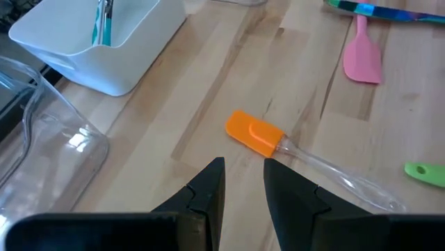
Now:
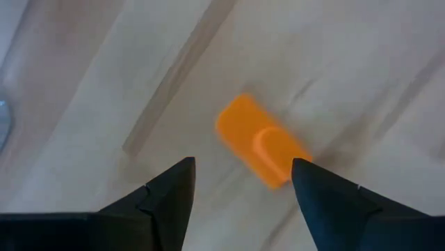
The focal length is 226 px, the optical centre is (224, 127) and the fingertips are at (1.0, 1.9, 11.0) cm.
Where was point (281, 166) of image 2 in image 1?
[269, 141]
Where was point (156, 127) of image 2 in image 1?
[191, 139]
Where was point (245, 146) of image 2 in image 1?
[244, 134]
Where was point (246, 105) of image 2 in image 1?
[241, 114]
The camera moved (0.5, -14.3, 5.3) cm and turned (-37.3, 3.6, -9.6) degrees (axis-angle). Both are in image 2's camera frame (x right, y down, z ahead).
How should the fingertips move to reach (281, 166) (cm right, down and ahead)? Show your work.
In image 1: (269, 141)
Lens distortion: small
With the camera's turn undone = (269, 141) rotated by (37.3, -3.6, 9.6) degrees = (272, -14)
Parallax in y = -14 - 166 = -180 px
Pixels from centre = -14 - 127 = -141 px
Depth = (focal length · move down - pixels from centre · move ahead) / parallax = (226 · (-14.3) - (-141) · 5.3) / (-180) = (-3231.8 - (-747.3)) / (-180) = -2484.5 / (-180) = 13.8 cm
Right of the camera = (x - centre x) · depth / focal length = (281 - 224) · 13.8 / 226 = 3.5 cm
Down from the camera = (y - centre y) · depth / focal length = (166 - 127) · 13.8 / 226 = 2.4 cm
Offset = (right, down, depth) - fingertips = (3.5, 2.4, 13.8) - (1.0, 1.9, 11.0) = (2.5, 0.5, 2.8) cm
Would closing now pinch that exact spot? no
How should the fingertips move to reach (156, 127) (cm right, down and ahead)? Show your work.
In image 1: (191, 139)
Lens distortion: small
With the camera's turn undone = (191, 139) rotated by (37.3, -3.6, 9.6) degrees = (180, -37)
Parallax in y = -37 - 127 = -164 px
Pixels from centre = -37 - 127 = -164 px
Depth = (focal length · move down - pixels from centre · move ahead) / parallax = (226 · (-14.3) - (-164) · 5.3) / (-164) = (-3231.8 - (-869.2)) / (-164) = -2362.6 / (-164) = 14.4 cm
Right of the camera = (x - centre x) · depth / focal length = (156 - 224) · 14.4 / 226 = -4.3 cm
Down from the camera = (y - centre y) · depth / focal length = (127 - 127) · 14.4 / 226 = 0.0 cm
Offset = (right, down, depth) - fingertips = (-4.3, 0.0, 14.4) - (1.0, 1.9, 11.0) = (-5.3, -1.9, 3.4) cm
Would closing now pinch that exact spot? no
